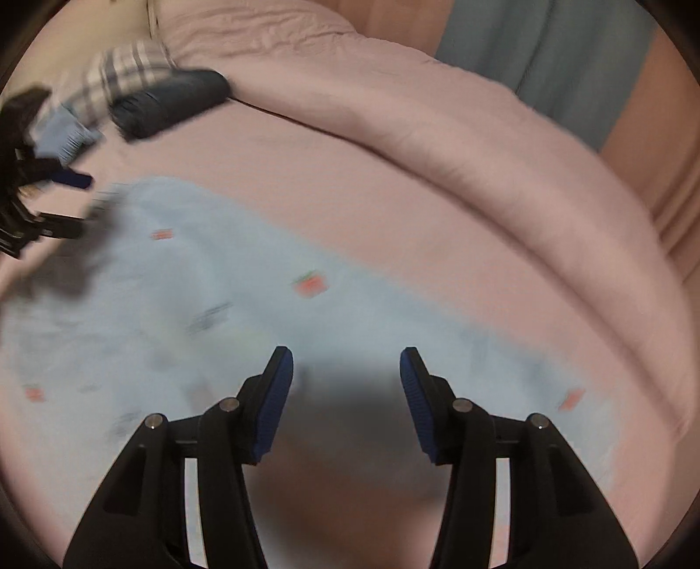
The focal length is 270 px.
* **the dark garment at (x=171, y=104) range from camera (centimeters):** 28.3
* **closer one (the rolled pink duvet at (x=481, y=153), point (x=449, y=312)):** point (x=449, y=312)
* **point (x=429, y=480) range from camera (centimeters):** 12.5
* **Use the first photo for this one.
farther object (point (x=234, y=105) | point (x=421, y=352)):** point (x=234, y=105)
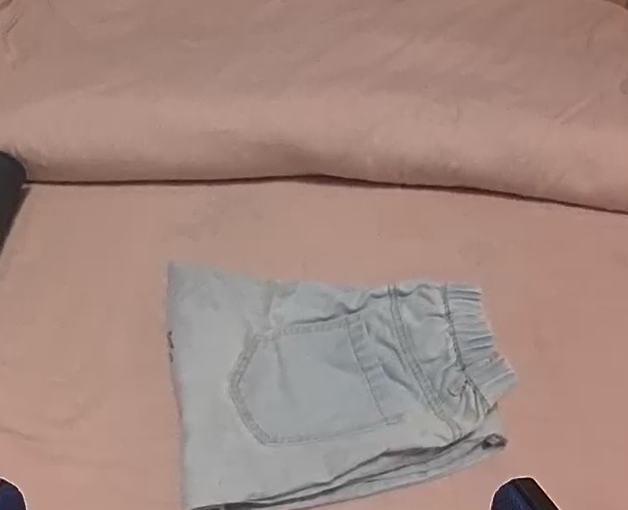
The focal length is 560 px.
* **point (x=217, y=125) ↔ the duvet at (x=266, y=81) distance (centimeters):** 9.6
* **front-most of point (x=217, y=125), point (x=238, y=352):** point (x=238, y=352)
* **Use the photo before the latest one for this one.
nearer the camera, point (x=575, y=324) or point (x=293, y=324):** point (x=293, y=324)
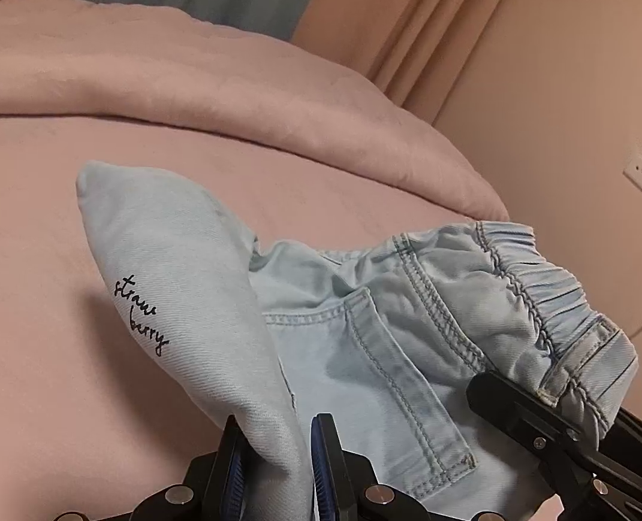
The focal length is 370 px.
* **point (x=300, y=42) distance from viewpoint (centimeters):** 108.3
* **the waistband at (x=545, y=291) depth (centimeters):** 16.8
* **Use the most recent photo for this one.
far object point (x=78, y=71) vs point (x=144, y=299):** point (x=78, y=71)
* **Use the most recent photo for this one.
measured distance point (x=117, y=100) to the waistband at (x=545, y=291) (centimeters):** 44.5
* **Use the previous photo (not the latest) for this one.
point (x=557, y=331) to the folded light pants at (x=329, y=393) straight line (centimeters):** 21.6
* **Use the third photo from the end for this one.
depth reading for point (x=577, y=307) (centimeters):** 21.5
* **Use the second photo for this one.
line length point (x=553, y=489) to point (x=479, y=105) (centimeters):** 42.1
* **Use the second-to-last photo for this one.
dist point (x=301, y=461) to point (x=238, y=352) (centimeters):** 10.0
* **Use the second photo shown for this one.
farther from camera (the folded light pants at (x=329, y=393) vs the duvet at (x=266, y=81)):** duvet
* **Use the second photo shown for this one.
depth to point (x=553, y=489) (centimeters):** 33.8
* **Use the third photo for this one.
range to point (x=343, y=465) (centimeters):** 8.1
